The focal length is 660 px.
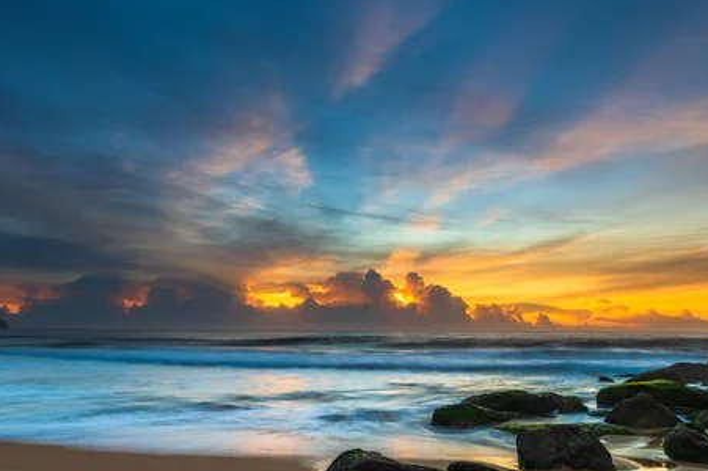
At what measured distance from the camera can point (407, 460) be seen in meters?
11.3

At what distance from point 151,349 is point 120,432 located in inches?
2237

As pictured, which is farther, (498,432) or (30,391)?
(30,391)

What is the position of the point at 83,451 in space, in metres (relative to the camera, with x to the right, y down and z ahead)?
(-4.78, 3.82, 11.49)

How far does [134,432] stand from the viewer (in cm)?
1412

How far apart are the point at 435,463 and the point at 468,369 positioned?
104 feet

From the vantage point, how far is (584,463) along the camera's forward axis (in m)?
10.1

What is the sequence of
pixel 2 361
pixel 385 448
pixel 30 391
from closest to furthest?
pixel 385 448 < pixel 30 391 < pixel 2 361

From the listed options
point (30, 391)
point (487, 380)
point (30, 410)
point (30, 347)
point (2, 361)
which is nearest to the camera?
point (30, 410)

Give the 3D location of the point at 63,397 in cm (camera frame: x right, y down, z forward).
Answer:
(-967, 542, 2150)

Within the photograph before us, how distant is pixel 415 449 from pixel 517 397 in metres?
6.43

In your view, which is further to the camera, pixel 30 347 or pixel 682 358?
pixel 30 347

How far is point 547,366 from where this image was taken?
4472 cm

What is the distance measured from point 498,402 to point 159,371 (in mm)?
24829

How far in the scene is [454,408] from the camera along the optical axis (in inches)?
629

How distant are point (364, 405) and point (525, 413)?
5.12 meters

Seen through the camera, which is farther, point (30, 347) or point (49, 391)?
point (30, 347)

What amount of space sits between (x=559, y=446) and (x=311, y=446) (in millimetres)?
4738

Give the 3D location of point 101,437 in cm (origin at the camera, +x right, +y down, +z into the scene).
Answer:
(-519, 415, 1334)

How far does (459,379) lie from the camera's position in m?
33.9

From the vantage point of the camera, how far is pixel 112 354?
187 ft

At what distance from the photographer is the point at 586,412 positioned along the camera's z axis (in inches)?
752

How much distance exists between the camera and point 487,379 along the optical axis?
34.3m
